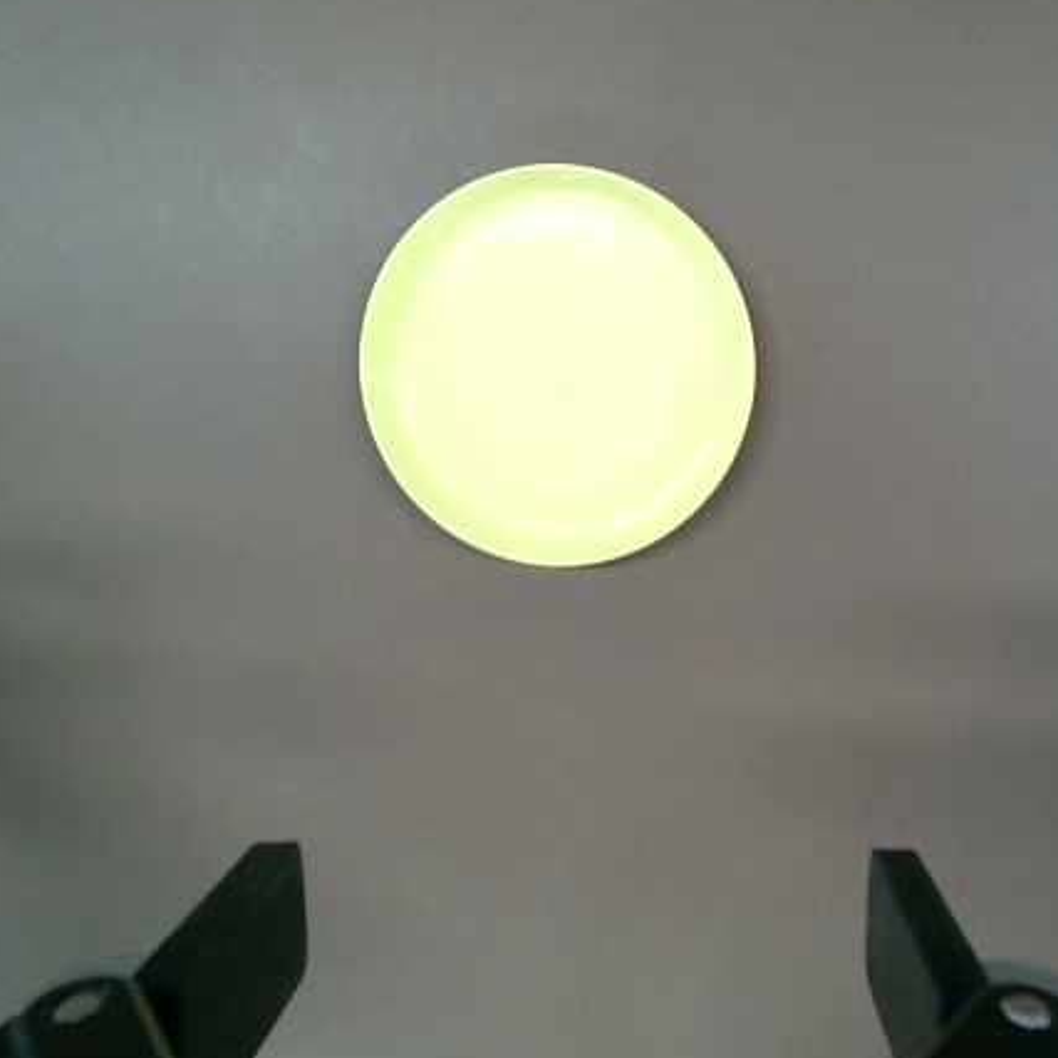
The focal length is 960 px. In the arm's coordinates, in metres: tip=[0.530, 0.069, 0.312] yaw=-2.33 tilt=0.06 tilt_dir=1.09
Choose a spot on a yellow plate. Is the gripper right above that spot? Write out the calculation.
Yellow plate: at (558, 335)
Where the gripper would land: (668, 562)
Gap right in the image ≈ -0.051 m
Gap up in the image ≈ 0.109 m
Image right, in the arm's axes = (cos(yaw), sin(yaw)) = (cos(-2.33), sin(-2.33)) = (-0.688, -0.725)
Image up, in the arm's axes = (-sin(yaw), cos(yaw)) = (0.725, -0.688)
Move = gap right × image right + gap up × image up = -0.051 × (-0.688, -0.725) + 0.109 × (0.725, -0.688) = (0.114, -0.038) m
Goal = tip + move = (0.530, 0.069) + (0.114, -0.038) = (0.644, 0.031) m
Length of the move = √(0.114² + (-0.038)²) = 0.120 m
Lined up (within 0.02 m)? 0.120 ≥ 0.02, so no
